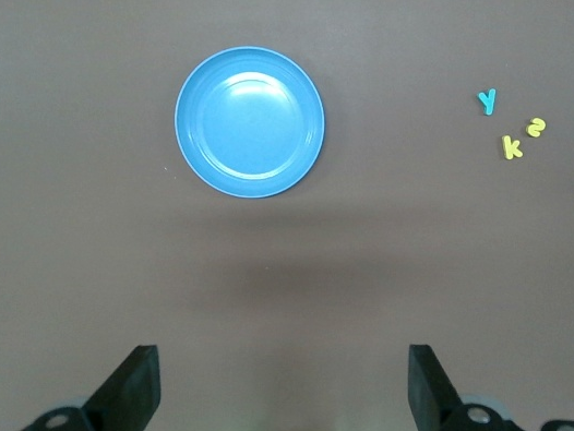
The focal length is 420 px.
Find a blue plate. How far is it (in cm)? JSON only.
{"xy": [250, 121], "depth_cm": 57.4}
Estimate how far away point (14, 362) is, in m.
0.65
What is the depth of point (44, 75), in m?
0.57
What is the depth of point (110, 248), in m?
0.62
